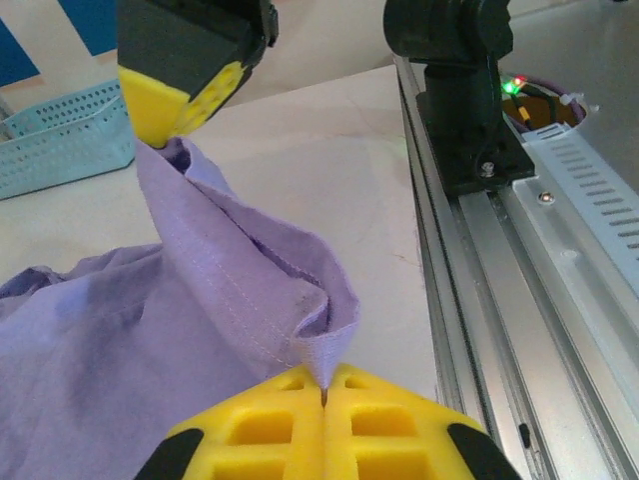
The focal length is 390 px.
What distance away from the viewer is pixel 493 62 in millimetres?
311

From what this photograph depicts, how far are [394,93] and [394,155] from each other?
0.154 meters

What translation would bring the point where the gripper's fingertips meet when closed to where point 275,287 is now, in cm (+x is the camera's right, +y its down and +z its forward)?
(-1.6, -1.9, 3.7)

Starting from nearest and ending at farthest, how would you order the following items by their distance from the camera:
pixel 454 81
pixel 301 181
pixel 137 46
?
pixel 137 46
pixel 454 81
pixel 301 181

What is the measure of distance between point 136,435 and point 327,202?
230 mm

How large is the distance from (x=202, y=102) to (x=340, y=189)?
19.1cm

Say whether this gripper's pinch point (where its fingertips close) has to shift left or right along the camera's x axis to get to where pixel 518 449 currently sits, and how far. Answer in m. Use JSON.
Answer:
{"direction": "right", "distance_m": 0.086}

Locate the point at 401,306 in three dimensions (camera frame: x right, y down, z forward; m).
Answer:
(0.052, 0.043, 0.249)

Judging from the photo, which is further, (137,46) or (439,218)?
(439,218)

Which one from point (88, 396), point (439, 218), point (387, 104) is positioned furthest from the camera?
point (387, 104)

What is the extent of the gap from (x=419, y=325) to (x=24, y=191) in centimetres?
65.6

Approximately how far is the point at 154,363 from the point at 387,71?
49.6cm

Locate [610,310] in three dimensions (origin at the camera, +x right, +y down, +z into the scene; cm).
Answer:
(15.4, 3.8, 20.6)

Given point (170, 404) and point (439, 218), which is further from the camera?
point (439, 218)

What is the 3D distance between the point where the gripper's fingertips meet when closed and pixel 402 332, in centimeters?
15.1

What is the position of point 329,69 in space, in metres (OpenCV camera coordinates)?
(0.016, -0.283, 0.653)

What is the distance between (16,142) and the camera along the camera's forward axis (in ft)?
1.793

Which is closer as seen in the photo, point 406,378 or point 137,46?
point 137,46

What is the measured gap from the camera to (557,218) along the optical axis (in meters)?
0.265

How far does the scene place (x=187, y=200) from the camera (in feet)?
0.480

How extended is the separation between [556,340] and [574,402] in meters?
0.035

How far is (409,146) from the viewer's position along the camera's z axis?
39.4 centimetres

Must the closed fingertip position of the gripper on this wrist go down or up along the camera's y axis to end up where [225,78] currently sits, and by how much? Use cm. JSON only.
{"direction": "up", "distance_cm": 11.5}

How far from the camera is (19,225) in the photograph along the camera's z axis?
529mm

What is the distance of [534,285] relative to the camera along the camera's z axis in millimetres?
233

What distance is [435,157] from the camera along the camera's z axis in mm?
351

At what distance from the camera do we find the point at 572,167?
30.1 centimetres
